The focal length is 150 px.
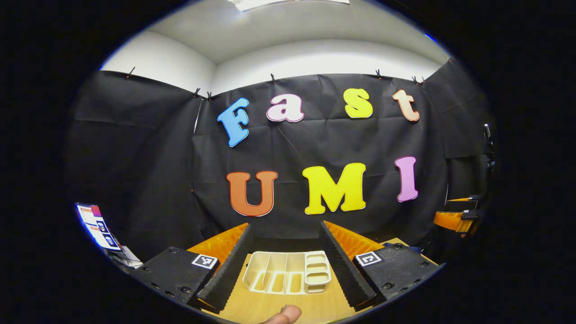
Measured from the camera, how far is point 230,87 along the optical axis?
0.896m

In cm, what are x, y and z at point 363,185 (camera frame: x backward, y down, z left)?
(-62.6, 12.0, -37.7)

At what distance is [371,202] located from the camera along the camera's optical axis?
0.613 metres

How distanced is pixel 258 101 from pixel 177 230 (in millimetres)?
1010

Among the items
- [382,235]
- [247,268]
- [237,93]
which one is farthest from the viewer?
[237,93]

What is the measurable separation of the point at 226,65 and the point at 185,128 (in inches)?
36.34

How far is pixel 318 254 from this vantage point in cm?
47.5

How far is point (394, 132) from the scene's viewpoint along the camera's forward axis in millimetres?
614

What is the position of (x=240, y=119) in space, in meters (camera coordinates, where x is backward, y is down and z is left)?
(-0.779, -0.305, 0.274)

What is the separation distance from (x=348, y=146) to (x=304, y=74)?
25.99 inches

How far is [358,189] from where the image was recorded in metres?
0.628

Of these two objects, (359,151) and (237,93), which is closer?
(359,151)

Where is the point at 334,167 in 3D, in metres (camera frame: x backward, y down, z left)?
(-0.658, 0.019, -0.228)

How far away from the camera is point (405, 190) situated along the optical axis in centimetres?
57.7

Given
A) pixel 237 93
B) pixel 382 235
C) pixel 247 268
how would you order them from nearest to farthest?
1. pixel 247 268
2. pixel 382 235
3. pixel 237 93

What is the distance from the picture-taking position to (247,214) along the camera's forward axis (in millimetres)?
684

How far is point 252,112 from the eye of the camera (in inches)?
30.81

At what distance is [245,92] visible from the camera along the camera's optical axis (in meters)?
0.822

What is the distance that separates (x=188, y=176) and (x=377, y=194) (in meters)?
1.078

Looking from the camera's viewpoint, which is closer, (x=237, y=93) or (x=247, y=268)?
(x=247, y=268)

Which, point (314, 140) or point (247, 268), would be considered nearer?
point (247, 268)

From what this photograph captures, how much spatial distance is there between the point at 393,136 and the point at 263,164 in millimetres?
738

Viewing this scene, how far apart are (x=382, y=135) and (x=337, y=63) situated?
2.367ft
